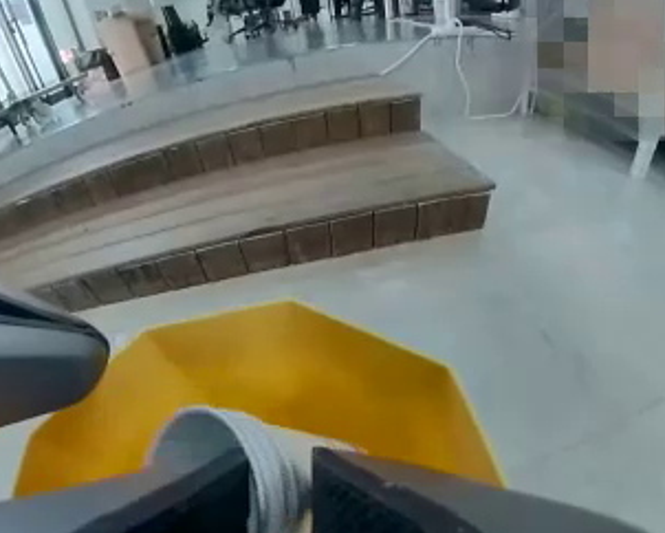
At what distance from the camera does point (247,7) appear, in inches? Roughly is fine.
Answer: 133 in.
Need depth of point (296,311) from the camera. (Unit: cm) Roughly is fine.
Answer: 18 cm.
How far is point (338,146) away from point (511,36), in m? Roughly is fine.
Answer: 0.87 m.
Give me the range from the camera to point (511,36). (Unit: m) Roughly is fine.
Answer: 1.05 m.
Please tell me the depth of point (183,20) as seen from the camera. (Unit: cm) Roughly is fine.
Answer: 494 cm.
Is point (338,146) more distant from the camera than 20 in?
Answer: Yes.
